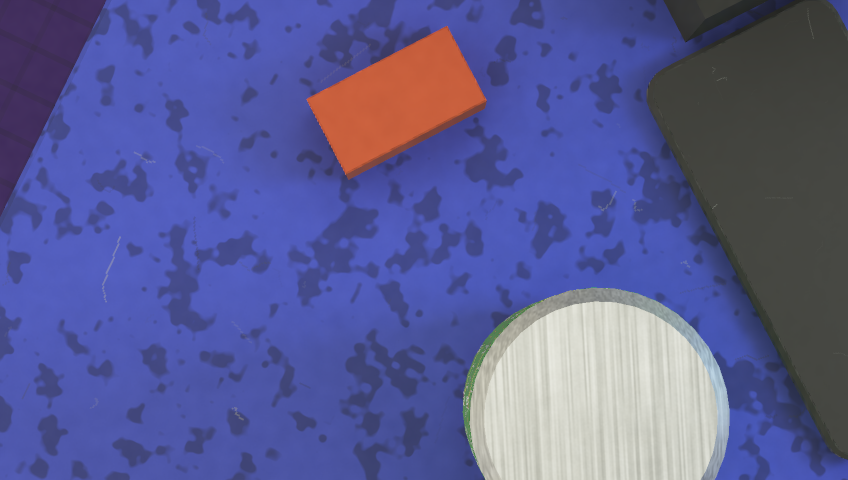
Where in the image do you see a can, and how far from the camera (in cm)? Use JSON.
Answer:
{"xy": [596, 393], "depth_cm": 56.9}

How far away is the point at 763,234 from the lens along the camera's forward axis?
0.674 m

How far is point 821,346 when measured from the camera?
0.672 m

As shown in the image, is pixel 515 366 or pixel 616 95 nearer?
pixel 515 366

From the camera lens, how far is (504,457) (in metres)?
0.568

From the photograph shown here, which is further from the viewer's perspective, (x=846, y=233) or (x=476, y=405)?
(x=846, y=233)

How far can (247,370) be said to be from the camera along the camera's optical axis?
67.9cm

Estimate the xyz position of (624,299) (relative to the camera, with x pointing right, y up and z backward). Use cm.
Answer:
(5.7, -1.7, -57.2)

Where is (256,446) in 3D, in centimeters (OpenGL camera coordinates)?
(-5.6, -6.9, -67.8)

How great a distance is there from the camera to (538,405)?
1.867ft

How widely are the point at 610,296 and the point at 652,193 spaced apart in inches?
4.62

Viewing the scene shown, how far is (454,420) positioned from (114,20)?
17.8cm

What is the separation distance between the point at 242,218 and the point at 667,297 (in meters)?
0.146

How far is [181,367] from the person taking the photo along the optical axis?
2.229ft

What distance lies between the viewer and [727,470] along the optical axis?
2.223 ft

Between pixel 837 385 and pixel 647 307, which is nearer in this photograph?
pixel 647 307

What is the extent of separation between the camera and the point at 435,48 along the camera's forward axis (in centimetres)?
66.2

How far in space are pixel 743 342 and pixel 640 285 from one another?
40mm
